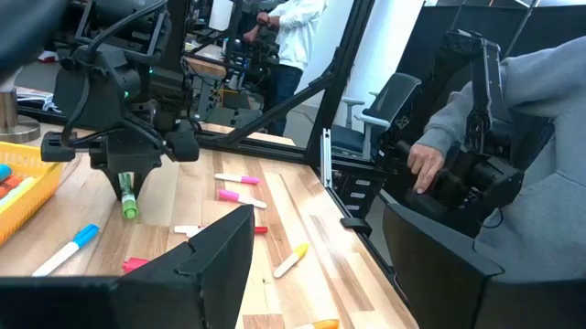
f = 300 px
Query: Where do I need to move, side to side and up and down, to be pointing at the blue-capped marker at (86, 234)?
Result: left by 25.7 centimeters, down by 13.7 centimeters
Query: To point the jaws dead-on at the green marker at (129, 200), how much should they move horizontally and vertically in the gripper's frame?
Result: left by 24.4 centimeters, down by 13.0 centimeters
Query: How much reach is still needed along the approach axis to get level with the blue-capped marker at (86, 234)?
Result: approx. 20.1 centimeters
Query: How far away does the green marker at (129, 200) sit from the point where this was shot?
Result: approx. 41.5 centimeters
